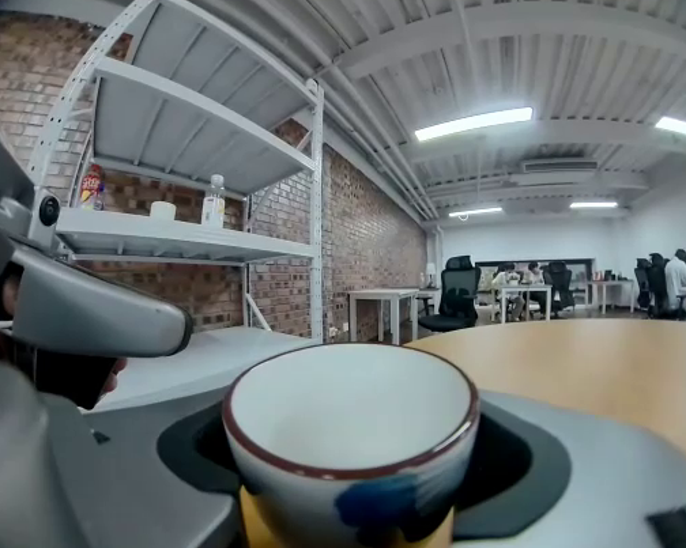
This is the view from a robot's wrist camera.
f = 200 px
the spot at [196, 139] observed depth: 0.598 metres.
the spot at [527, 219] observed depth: 3.270 metres.
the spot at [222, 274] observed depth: 1.088 metres.
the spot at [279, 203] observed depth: 1.431 metres.
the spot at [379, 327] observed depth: 2.641 metres.
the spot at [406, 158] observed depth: 2.640 metres.
